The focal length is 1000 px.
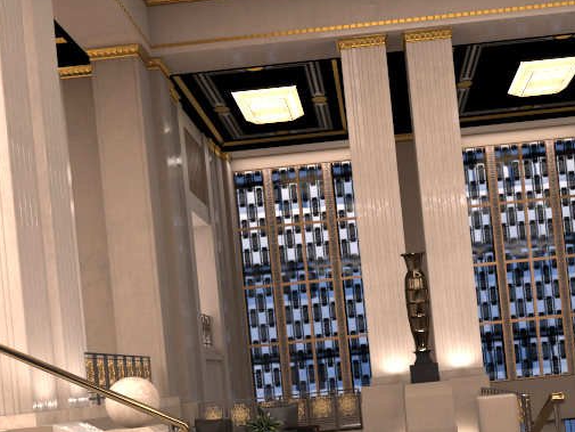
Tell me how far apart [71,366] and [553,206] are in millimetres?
14878

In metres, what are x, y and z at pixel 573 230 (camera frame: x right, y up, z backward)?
(6.48, -0.31, -22.54)

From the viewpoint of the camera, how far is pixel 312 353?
22.7 meters

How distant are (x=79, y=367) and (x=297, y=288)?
12.5 meters

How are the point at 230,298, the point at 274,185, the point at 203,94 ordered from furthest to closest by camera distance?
1. the point at 274,185
2. the point at 230,298
3. the point at 203,94

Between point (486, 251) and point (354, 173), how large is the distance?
7870mm

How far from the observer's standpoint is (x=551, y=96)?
69.3 feet

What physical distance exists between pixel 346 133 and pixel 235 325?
16.0ft

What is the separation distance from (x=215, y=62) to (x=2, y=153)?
24.8ft

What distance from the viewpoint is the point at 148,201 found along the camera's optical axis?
1525 cm

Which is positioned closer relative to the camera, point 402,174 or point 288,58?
point 288,58

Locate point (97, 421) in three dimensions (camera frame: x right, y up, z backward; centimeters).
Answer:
(-206, -221, -1081)

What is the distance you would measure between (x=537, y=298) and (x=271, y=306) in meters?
6.06

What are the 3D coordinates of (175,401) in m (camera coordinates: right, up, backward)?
(-1.69, -2.79, -15.06)

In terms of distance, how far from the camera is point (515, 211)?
22.7 metres

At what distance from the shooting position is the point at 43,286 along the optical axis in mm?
9920

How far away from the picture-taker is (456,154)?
1562 cm

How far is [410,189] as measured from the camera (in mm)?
22374

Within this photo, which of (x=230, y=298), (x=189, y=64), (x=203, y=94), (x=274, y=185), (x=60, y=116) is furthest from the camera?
(x=274, y=185)

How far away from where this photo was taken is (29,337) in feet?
30.5

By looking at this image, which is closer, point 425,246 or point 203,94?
point 425,246

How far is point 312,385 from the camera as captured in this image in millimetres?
22560
